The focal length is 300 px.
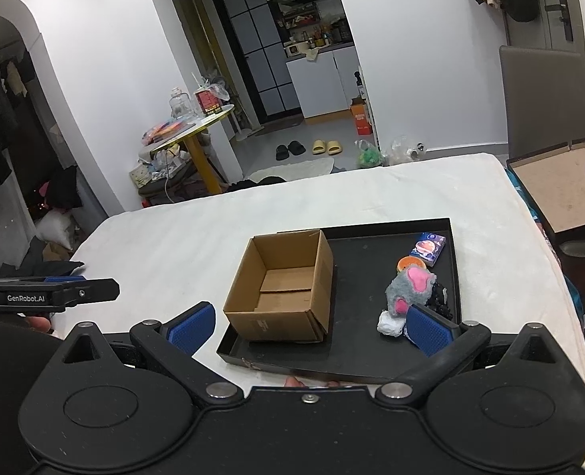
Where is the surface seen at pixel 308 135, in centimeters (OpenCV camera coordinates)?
(13.3, -88.5, 247.2)

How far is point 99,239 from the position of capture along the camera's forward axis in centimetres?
116.6

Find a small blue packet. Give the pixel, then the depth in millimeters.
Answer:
[429,247], 483 millimeters

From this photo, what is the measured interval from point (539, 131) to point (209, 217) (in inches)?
41.03

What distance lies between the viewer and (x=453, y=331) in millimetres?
95

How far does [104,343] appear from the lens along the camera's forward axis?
0.077m

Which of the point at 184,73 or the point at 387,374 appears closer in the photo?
the point at 387,374

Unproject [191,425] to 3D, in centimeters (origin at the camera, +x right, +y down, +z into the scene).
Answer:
(-2.1, 3.9, 5.0)

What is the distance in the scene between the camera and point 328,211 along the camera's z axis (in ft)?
2.401

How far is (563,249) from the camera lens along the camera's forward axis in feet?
1.261

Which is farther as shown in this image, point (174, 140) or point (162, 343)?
point (174, 140)

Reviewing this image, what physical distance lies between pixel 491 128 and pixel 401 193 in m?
1.168

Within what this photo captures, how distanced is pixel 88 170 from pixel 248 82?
2.110 m

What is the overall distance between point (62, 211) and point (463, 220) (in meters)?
2.641

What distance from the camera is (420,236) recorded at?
537 millimetres

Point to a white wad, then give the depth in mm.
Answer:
(390, 324), 396 mm

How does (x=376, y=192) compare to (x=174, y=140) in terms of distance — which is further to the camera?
(x=174, y=140)

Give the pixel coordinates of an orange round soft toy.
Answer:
[410, 261]

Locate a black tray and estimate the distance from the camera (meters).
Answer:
(366, 357), 0.397 meters

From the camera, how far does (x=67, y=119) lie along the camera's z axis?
1266 millimetres

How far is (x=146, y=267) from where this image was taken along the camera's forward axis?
82.1 centimetres
